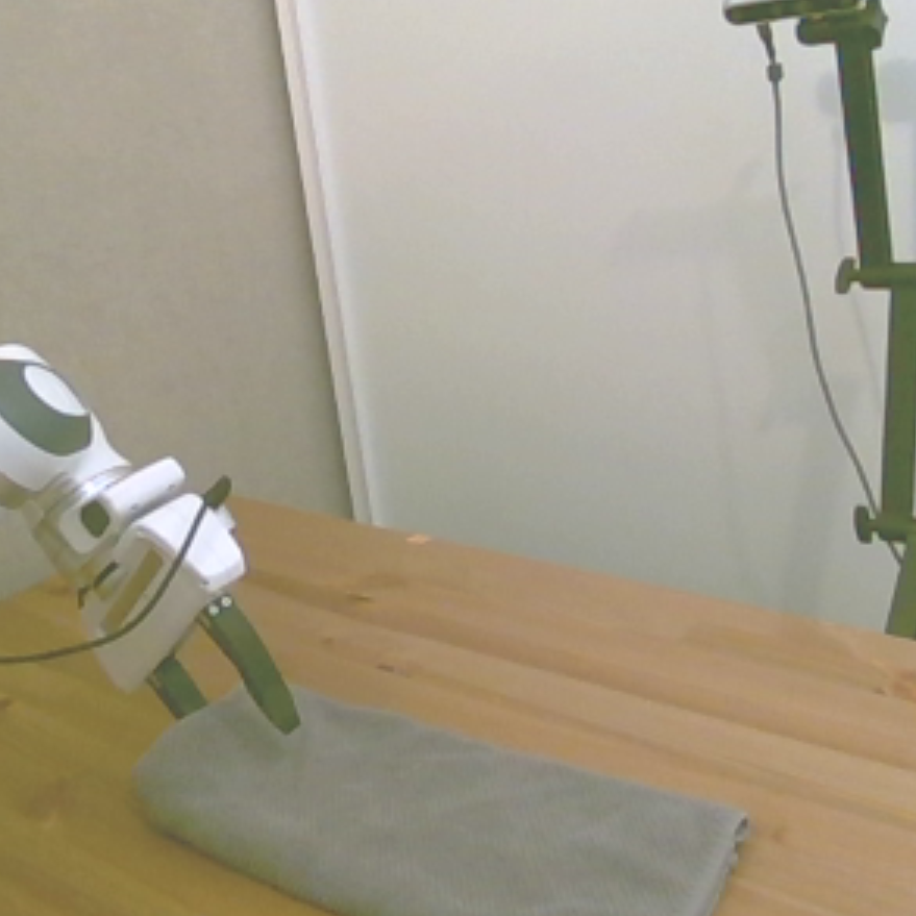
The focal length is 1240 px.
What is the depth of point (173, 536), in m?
0.817
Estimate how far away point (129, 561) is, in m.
0.864
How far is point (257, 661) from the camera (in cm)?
84.2
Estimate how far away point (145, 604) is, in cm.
87.4
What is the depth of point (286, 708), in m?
0.839
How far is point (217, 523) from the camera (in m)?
0.837
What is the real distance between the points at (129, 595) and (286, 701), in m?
0.141
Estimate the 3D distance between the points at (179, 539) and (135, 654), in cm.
14.2
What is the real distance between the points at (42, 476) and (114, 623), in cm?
15.7
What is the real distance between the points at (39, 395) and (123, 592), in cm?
16.9
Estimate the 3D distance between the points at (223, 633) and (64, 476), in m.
0.159
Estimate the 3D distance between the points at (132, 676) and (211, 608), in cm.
13.3
